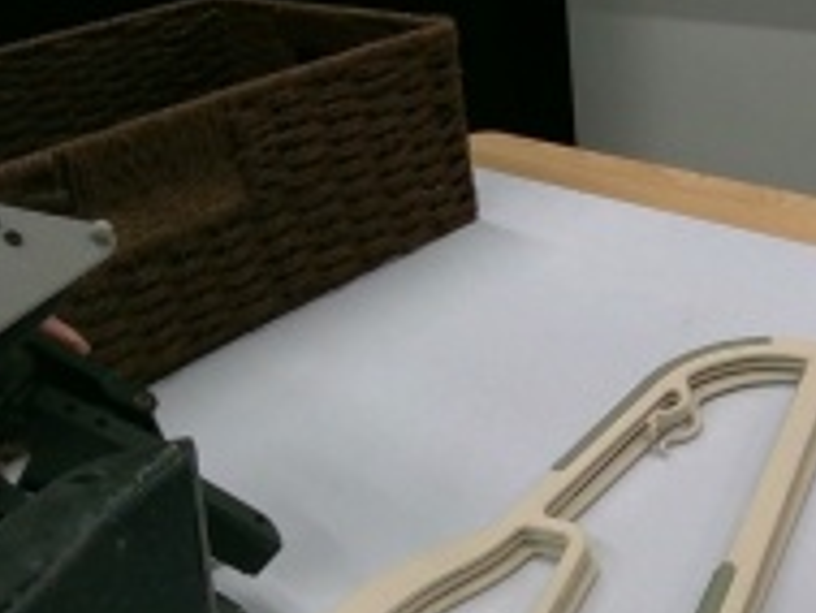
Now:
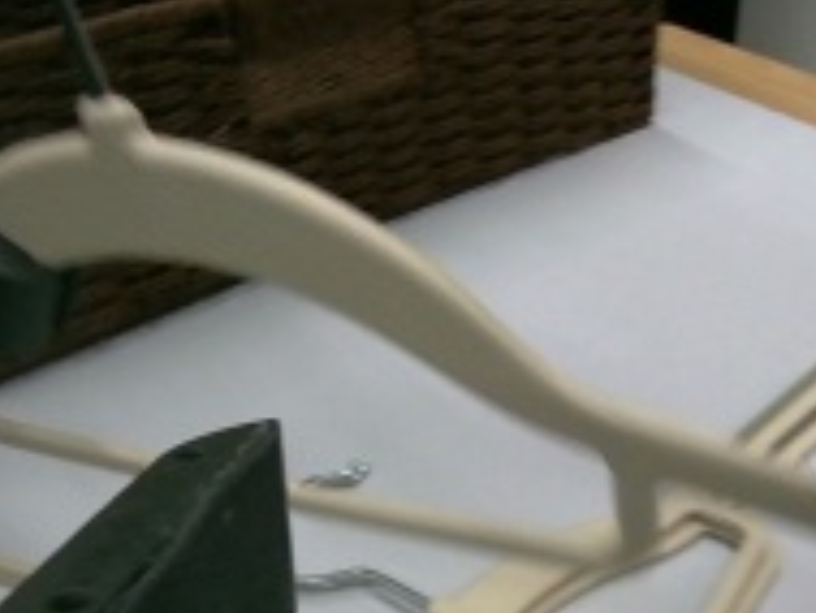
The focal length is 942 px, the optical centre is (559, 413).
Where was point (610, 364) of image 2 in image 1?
[446, 427]
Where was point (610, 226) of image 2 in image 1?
[443, 311]
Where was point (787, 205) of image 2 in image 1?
[599, 270]
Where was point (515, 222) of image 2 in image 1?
[358, 319]
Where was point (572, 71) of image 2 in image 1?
[392, 181]
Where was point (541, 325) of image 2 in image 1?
[384, 404]
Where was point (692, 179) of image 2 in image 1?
[515, 260]
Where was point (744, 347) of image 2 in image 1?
[564, 394]
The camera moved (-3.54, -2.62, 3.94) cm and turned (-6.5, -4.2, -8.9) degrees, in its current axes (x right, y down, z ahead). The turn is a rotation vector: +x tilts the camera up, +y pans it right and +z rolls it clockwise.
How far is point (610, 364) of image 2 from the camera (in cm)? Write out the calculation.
Match in image 1: (446, 427)
Lens distortion: small
Without the rotation = (446, 427) rotated by (6.5, 4.2, 8.9) degrees = (522, 308)
Shift in x = 522 − 610 = -88 px
Pixels from centre = 522 − 559 = -37 px
Depth = (focal length × move right − pixels from centre × move ahead) ÷ shift = (942 × (-3.54) − (-37) × 3.94) ÷ (-88) = (-3334.68 − (-145.78)) ÷ (-88) = -3188.9 ÷ (-88) = 36.2 cm
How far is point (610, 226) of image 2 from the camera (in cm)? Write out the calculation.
Match in image 1: (443, 311)
Lens distortion: small
Without the rotation = (443, 311) rotated by (6.5, 4.2, 8.9) degrees = (537, 191)
Shift in x = 537 − 610 = -73 px
Pixels from centre = 537 − 559 = -22 px
Depth = (focal length × move right − pixels from centre × move ahead) ÷ shift = (942 × (-3.54) − (-22) × 3.94) ÷ (-73) = (-3334.68 − (-86.68)) ÷ (-73) = -3248 ÷ (-73) = 44.5 cm
